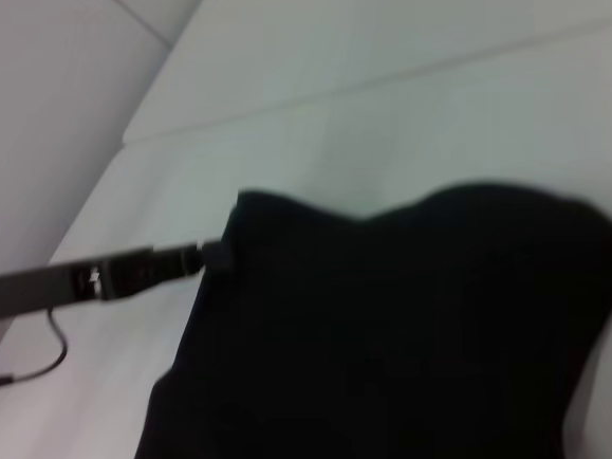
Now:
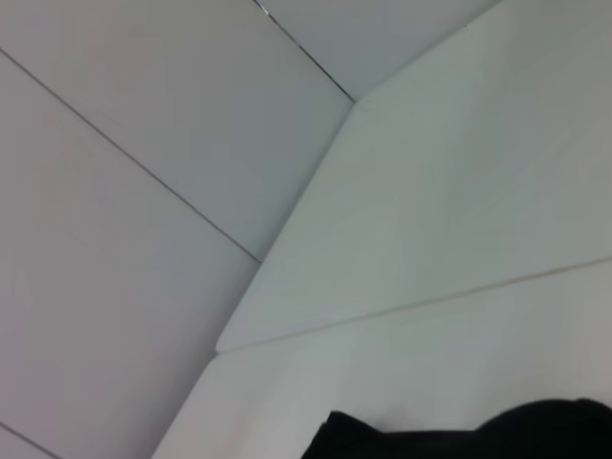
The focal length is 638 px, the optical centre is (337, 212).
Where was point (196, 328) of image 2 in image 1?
[98, 117]
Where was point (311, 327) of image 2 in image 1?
[229, 116]
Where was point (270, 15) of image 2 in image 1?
out of view
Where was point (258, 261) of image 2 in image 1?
[169, 47]
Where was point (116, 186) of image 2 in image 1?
out of view
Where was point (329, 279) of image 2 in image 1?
[250, 64]
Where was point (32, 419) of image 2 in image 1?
out of view
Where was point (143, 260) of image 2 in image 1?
[29, 34]
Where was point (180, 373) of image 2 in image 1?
[83, 166]
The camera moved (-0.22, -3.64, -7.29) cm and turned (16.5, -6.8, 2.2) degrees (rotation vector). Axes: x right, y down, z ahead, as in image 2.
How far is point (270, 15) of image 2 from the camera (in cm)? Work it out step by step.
Same point in image 1: out of view, so can't triangulate
Estimated depth ~ 116.8 cm
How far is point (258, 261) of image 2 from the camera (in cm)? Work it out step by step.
Same point in image 1: (169, 47)
Lens distortion: small
Without the rotation = (169, 47) rotated by (-16.5, 6.8, -2.2) degrees = (250, 241)
Disparity in y = 241 - 261 = -20 px
Pixels from centre = 241 - 212 = 29 px
Depth = (focal length * move down - pixels from centre * move ahead) / disparity = (638 * (-3.64) - 29 * (-7.29)) / (-20) = (-2322.32 - (-211.41)) / (-20) = -2110.91 / (-20) = 105.5 cm
